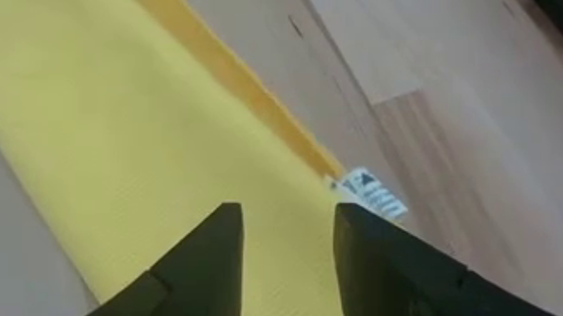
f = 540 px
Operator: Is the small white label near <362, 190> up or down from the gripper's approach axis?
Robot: down
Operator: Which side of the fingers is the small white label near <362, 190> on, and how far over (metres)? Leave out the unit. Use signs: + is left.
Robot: -0.037
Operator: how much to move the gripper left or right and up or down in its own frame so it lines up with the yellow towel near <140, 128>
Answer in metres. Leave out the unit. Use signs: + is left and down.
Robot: +0.049, +0.020
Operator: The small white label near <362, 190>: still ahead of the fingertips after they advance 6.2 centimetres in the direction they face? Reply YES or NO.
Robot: YES
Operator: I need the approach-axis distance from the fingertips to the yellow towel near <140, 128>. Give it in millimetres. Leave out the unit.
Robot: 107
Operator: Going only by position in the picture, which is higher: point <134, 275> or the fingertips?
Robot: the fingertips
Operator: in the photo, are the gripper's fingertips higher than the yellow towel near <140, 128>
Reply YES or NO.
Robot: NO
